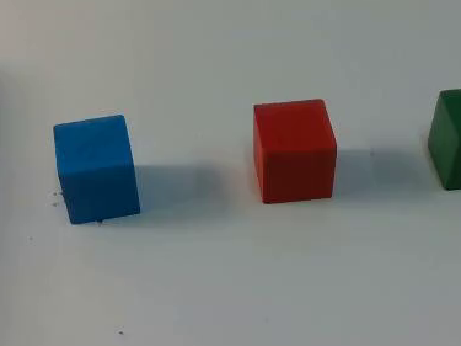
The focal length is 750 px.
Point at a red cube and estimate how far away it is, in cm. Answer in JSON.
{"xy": [293, 132], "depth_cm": 50.1}
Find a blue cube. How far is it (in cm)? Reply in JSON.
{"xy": [96, 173], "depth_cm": 48.8}
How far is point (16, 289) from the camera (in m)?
0.490
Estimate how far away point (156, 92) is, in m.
0.618
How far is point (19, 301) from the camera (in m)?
0.484
